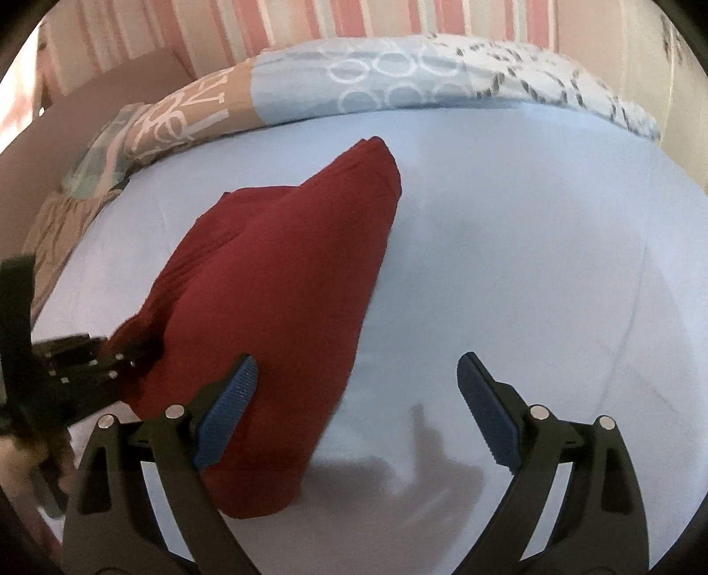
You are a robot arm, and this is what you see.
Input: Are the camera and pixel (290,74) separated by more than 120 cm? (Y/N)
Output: N
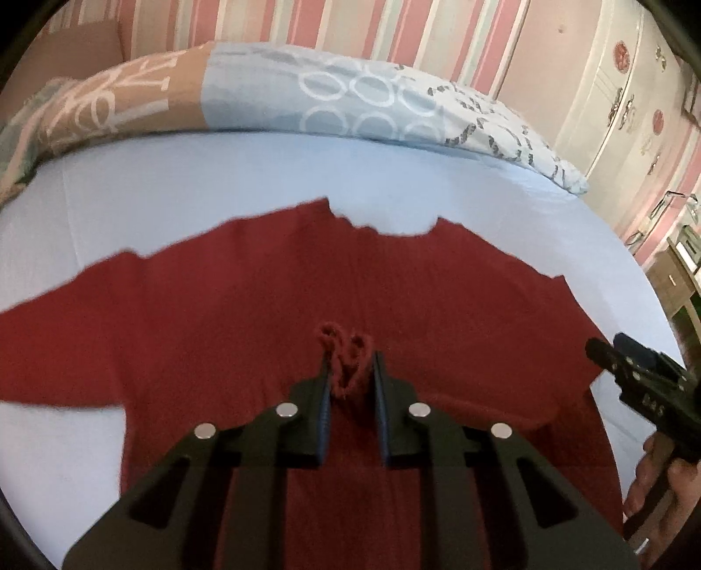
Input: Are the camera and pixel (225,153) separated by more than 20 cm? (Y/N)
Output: Y
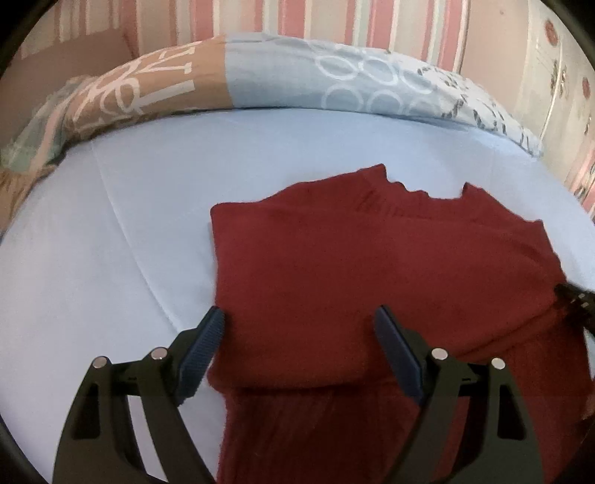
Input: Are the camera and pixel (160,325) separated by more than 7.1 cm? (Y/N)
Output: Y
